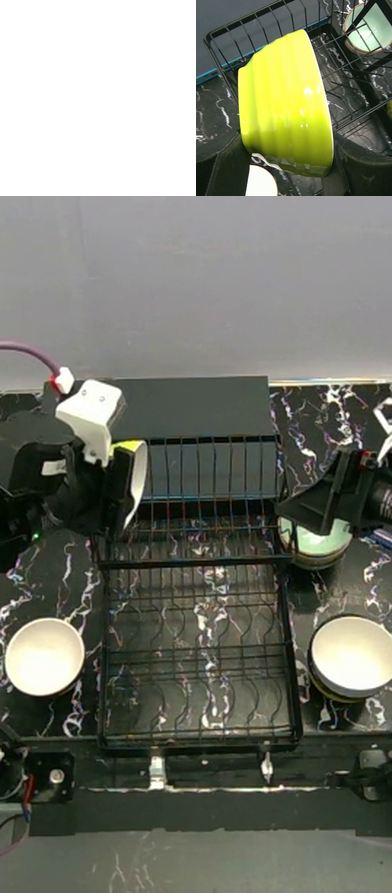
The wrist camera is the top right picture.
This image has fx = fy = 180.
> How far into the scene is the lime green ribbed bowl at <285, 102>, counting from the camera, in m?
0.093 meters
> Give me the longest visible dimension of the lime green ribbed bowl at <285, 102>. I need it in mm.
83 millimeters
